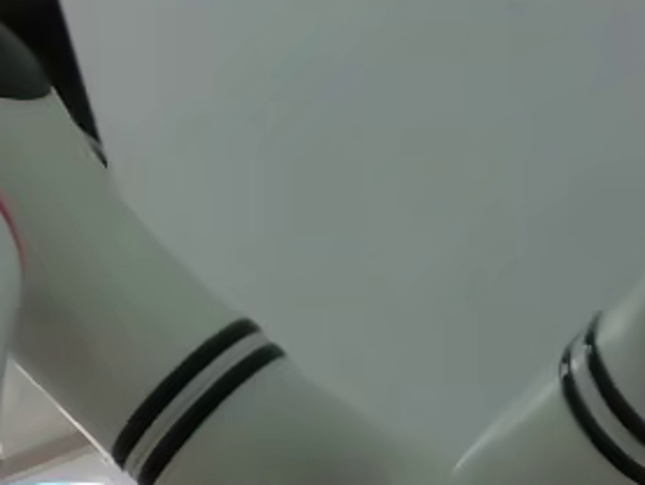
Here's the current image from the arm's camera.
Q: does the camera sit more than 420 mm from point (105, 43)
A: Yes
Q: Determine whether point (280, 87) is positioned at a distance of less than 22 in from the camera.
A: No
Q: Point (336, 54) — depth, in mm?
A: I'd say 965 mm.
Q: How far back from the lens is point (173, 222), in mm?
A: Close to 981 mm.
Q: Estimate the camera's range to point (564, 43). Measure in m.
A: Point (564, 43) sits about 0.924 m away.
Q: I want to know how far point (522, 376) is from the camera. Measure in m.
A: Approximately 0.894 m.
